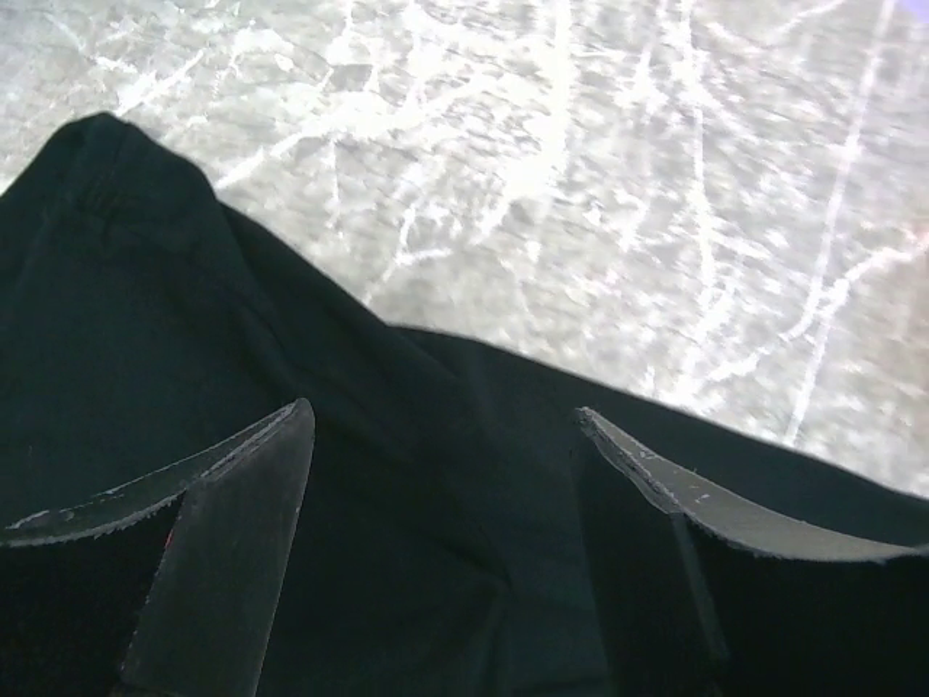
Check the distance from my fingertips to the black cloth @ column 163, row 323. 12.4 cm.
